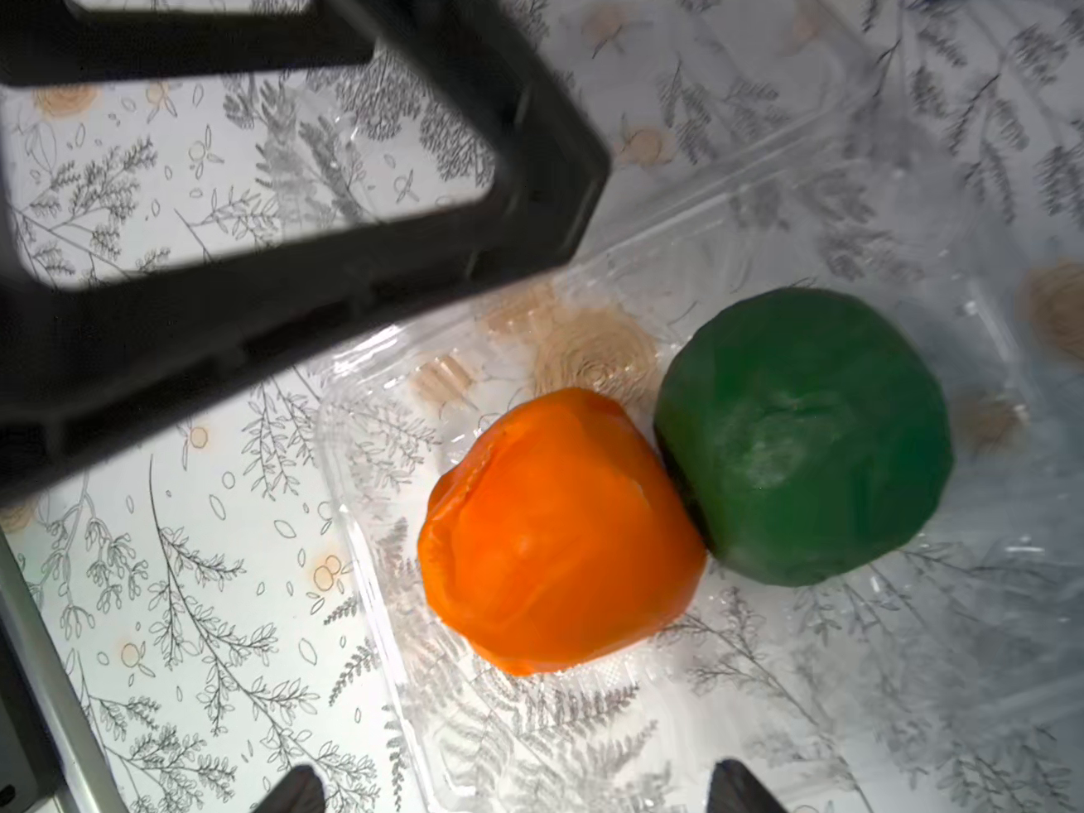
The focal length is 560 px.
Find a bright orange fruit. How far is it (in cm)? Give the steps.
Pixel: (559, 541)
Opposite edges: (429, 602), (667, 477)
Span in pixels = sqrt((667 - 429)**2 + (602 - 477)**2) = 269 px
True span ~ 6.4 cm
Depth = focal length * true span / span in pixels = 560 * 6.4 / 269 = 13.3 cm
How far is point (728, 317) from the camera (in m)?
0.14
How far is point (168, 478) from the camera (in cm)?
23.1
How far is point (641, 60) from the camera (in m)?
0.20
